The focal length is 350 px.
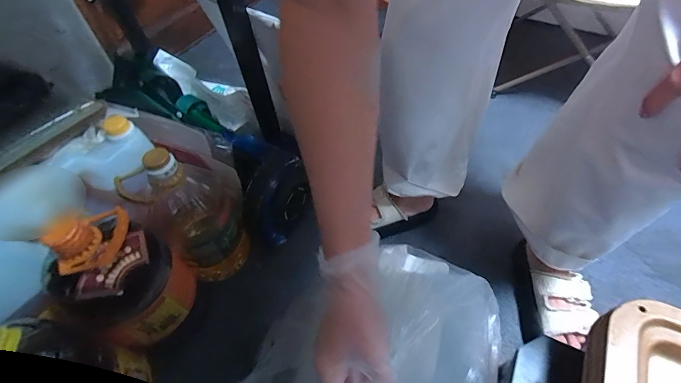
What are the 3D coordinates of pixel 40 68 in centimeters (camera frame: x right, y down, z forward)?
(-71.0, -29.1, 83.3)

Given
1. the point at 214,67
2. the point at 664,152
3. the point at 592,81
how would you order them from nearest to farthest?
the point at 664,152 < the point at 592,81 < the point at 214,67

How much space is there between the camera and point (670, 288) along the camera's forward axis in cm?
74.2

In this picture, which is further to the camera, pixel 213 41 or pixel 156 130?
pixel 213 41

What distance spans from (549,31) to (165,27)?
51.53 inches

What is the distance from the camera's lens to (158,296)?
1.870ft

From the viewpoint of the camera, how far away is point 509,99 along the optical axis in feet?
3.393

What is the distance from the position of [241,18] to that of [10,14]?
0.574 meters

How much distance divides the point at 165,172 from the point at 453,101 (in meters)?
0.478

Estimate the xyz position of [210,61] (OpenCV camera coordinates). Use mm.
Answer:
(-530, -530, 1430)

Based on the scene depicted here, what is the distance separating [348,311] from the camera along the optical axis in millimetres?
283

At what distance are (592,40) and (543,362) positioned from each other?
107.5 cm

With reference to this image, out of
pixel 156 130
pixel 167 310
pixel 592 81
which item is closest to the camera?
pixel 592 81

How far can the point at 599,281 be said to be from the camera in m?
0.749

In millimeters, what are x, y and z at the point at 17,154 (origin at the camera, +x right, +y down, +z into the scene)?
(-556, -63, 605)

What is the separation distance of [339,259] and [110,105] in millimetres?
665

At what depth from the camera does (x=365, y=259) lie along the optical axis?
287 millimetres

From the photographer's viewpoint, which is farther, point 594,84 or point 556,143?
point 556,143

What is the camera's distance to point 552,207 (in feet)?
2.016

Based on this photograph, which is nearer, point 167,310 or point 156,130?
point 167,310

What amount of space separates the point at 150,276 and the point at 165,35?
1130 millimetres

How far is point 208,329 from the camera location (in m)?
0.775

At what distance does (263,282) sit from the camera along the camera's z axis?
871mm
